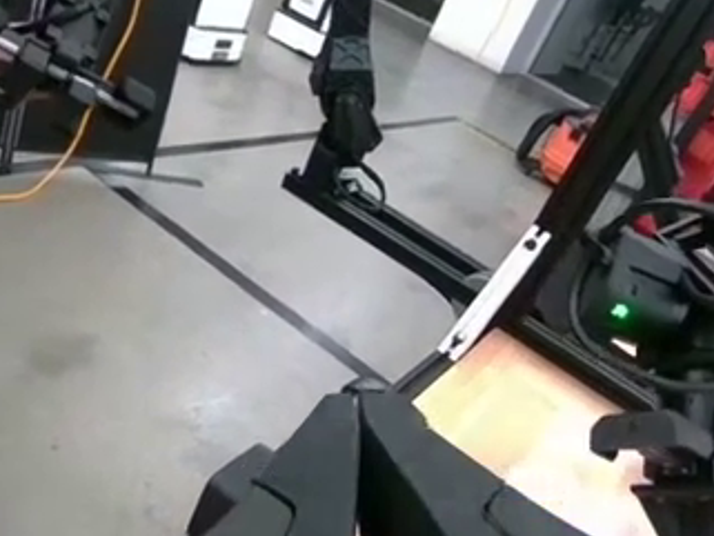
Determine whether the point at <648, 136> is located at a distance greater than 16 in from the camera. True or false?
true

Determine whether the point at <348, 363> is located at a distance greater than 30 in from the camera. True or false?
true

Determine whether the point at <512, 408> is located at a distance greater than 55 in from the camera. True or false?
false

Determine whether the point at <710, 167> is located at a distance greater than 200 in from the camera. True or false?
false

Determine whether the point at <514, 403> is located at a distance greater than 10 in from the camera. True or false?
true

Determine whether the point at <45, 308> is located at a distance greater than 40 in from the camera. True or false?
true

